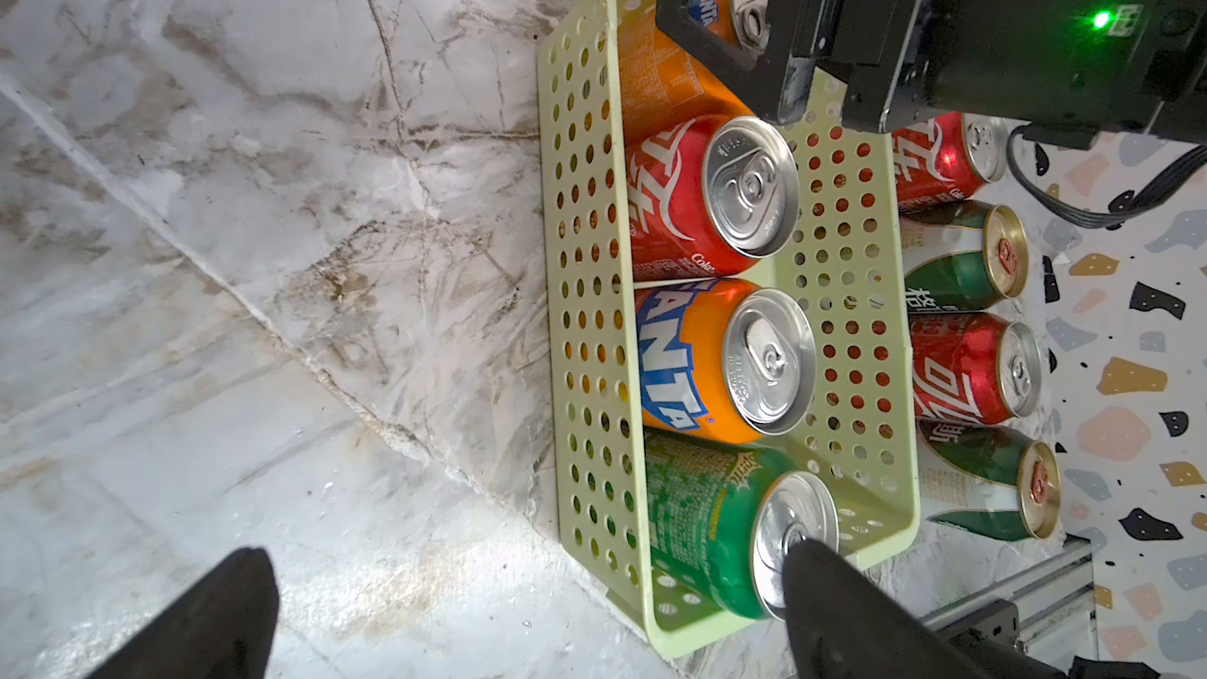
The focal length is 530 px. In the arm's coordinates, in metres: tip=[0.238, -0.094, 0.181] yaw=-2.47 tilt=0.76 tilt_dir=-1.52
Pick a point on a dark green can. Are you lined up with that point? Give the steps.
Dark green can: pixel (732, 501)
Where the gripper would land, going straight down: (349, 432)
Error right in the image ~ 0.126 m
Error up in the image ~ -0.020 m
Image right, in the arm's axes = (cos(yaw), sin(yaw)) = (cos(-2.47), sin(-2.47)) = (-0.783, -0.622)
Image up, in the arm's axes = (-sin(yaw), cos(yaw)) = (0.622, -0.783)
Move = error right * image right + error up * image up = 0.126 * (-0.783, -0.622) + (-0.020) * (0.622, -0.783) = (-0.111, -0.063) m
Goal = tip + move = (0.238, -0.094) + (-0.111, -0.063) = (0.127, -0.157) m
Length of the move = sqrt((-0.111)**2 + (-0.063)**2) = 0.128 m
Lined up (within 0.02 m)? 0.128 >= 0.02, so no
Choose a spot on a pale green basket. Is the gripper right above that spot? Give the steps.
Pale green basket: pixel (836, 267)
Where the gripper would land, going straight down: (349, 432)
Error right in the image ~ 0.298 m
Error up in the image ~ 0.084 m
Image right, in the arm's axes = (cos(yaw), sin(yaw)) = (cos(-2.47), sin(-2.47)) = (-0.783, -0.622)
Image up, in the arm's axes = (-sin(yaw), cos(yaw)) = (0.622, -0.783)
Move = error right * image right + error up * image up = 0.298 * (-0.783, -0.622) + 0.084 * (0.622, -0.783) = (-0.181, -0.251) m
Goal = tip + move = (0.238, -0.094) + (-0.181, -0.251) = (0.057, -0.345) m
Length of the move = sqrt((-0.181)**2 + (-0.251)**2) = 0.309 m
Lined up (within 0.02 m)? 0.309 >= 0.02, so no
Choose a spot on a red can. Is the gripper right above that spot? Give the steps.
Red can: pixel (976, 358)
Where the gripper would land, going straight down: (349, 432)
Error right in the image ~ 0.338 m
Error up in the image ~ 0.029 m
Image right, in the arm's axes = (cos(yaw), sin(yaw)) = (cos(-2.47), sin(-2.47)) = (-0.783, -0.622)
Image up, in the arm's axes = (-sin(yaw), cos(yaw)) = (0.622, -0.783)
Move = error right * image right + error up * image up = 0.338 * (-0.783, -0.622) + 0.029 * (0.622, -0.783) = (-0.247, -0.233) m
Goal = tip + move = (0.238, -0.094) + (-0.247, -0.233) = (-0.009, -0.327) m
Length of the move = sqrt((-0.247)**2 + (-0.233)**2) = 0.340 m
Lined up (within 0.02 m)? 0.340 >= 0.02, so no
